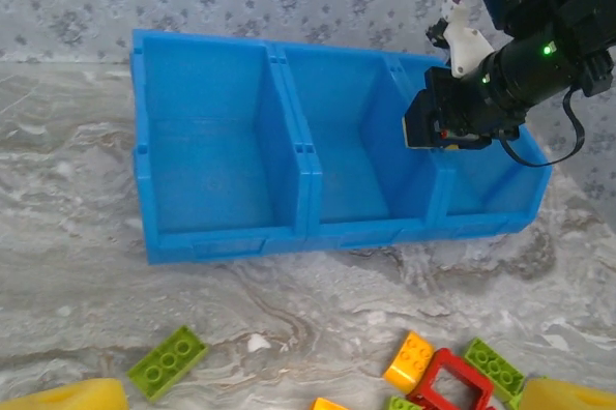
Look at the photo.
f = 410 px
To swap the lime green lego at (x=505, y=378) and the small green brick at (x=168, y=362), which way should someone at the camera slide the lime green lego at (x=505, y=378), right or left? left
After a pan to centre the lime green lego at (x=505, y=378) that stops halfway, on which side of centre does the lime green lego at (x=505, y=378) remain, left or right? right
